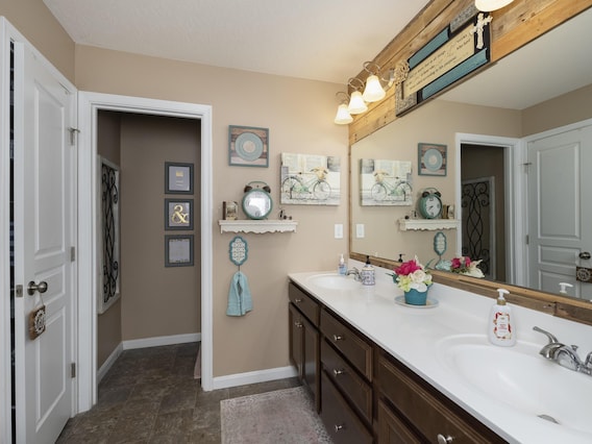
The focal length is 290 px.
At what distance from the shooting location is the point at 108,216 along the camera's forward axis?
110 inches

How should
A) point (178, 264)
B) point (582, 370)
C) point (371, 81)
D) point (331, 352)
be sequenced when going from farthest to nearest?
point (178, 264) > point (371, 81) > point (331, 352) > point (582, 370)

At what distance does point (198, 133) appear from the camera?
3.28 m

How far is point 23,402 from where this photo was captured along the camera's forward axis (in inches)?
57.1

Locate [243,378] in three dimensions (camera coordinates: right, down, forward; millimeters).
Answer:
(-421, 1269, 2359)

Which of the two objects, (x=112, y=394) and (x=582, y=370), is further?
(x=112, y=394)

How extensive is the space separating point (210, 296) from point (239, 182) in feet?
3.04

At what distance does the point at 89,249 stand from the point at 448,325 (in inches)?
90.1

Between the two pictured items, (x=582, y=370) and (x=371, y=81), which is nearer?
(x=582, y=370)

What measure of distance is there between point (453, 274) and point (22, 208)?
85.4 inches

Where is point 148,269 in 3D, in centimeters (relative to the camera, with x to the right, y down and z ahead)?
(-156, 50, 315)

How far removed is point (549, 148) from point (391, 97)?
115 cm

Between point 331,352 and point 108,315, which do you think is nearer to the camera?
point 331,352

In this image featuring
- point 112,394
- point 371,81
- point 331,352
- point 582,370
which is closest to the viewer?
point 582,370

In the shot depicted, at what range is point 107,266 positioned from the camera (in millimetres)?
2768

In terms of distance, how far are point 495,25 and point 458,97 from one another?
324 mm

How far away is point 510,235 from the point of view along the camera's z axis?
4.01ft

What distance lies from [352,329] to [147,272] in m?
2.58

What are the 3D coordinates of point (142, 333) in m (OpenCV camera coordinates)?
(-1.61, 1.17, 3.13)

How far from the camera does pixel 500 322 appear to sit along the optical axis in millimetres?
1033

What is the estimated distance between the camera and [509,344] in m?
1.02

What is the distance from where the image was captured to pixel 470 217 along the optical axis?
4.74 feet

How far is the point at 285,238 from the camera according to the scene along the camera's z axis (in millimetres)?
2449
